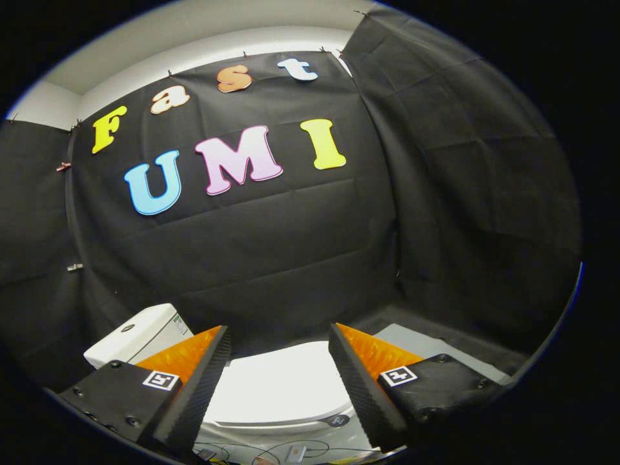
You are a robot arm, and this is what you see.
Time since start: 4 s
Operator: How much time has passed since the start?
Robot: 4 seconds have passed since the start.
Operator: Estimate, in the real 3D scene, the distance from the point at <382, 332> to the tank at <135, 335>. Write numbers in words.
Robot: Ninety-six centimetres.
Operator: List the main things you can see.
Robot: Colourful letters, black cloth, gripper jaws, white objects, cables
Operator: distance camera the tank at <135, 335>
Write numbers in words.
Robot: Twenty-six centimetres.
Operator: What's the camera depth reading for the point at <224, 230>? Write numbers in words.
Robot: Eighty-one centimetres.
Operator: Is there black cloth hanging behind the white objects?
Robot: Yes, there is.
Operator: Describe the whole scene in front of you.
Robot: Your two black and orange gripper jaws reach in from the bottom of a round fisheye view. Behind them are white objects and some cables, in front of black cloth hung on the walls. Colourful letters on the cloth spell "Fast UMI".
